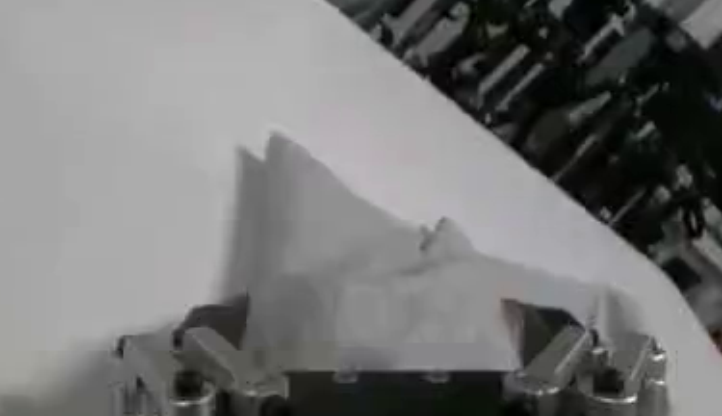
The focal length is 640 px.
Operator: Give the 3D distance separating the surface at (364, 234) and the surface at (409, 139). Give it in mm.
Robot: 198 millimeters
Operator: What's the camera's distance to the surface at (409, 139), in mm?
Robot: 521 millimeters
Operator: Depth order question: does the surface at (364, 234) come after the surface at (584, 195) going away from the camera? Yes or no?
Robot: no
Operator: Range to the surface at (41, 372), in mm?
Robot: 177 millimeters
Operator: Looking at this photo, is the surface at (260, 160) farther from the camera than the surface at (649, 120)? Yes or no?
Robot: no
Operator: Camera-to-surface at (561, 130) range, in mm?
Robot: 1629 millimeters
